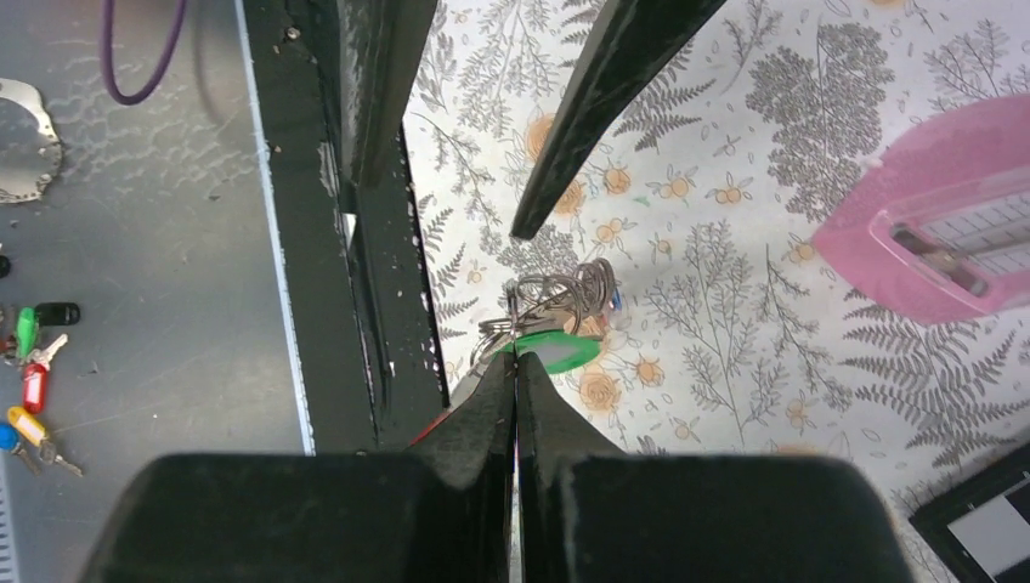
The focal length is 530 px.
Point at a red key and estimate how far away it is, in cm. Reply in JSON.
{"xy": [33, 379], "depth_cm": 49.3}
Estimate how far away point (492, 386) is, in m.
0.113
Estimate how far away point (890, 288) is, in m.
0.317
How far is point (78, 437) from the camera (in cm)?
48.8
